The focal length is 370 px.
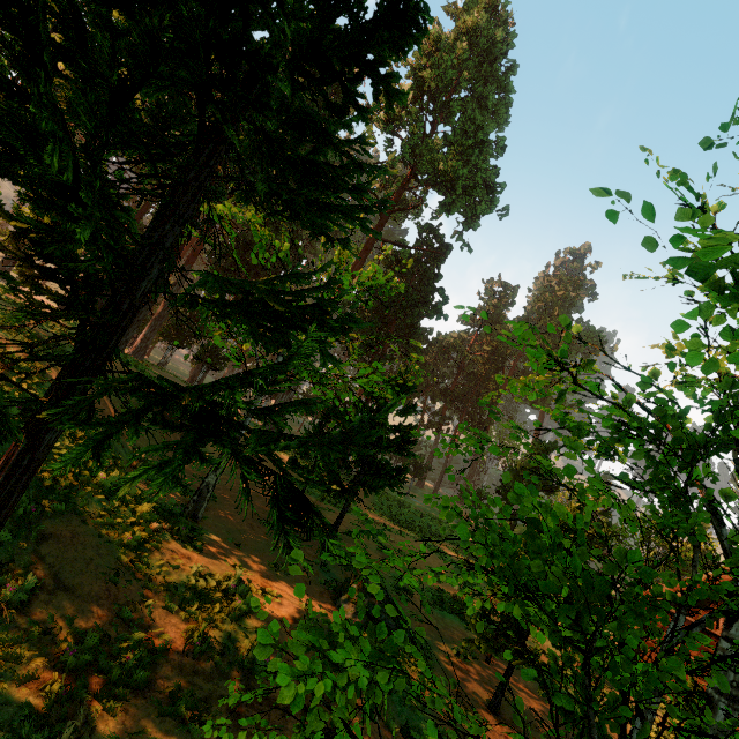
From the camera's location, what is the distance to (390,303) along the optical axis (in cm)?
3869

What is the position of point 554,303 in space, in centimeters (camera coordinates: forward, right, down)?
(6188, 3103, -1112)

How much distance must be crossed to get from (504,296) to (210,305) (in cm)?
6157

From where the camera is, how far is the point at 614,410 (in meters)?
7.20

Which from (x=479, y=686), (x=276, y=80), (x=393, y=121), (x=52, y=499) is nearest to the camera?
(x=276, y=80)

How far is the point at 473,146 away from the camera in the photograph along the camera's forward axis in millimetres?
35406

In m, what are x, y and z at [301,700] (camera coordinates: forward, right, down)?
(2.14, -0.39, 1.92)

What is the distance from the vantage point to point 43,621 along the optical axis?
6250 mm

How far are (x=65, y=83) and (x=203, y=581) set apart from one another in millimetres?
9797

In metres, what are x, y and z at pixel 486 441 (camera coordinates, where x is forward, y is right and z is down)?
(4.93, 1.56, 0.96)

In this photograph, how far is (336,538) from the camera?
61.2ft

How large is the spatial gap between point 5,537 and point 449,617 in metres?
15.5

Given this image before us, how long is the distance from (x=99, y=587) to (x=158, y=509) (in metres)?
4.40

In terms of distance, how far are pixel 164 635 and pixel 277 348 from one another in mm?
6044

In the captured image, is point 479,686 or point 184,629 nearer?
point 184,629

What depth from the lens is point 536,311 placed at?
6200 centimetres

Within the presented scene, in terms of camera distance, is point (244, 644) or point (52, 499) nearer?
point (244, 644)

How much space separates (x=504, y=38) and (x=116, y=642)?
54.3 metres

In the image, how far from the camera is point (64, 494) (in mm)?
8422

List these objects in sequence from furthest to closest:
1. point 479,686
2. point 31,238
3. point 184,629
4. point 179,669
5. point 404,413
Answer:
point 404,413
point 479,686
point 184,629
point 179,669
point 31,238

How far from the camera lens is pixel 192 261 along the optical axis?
107 ft

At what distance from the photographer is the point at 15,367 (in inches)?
404
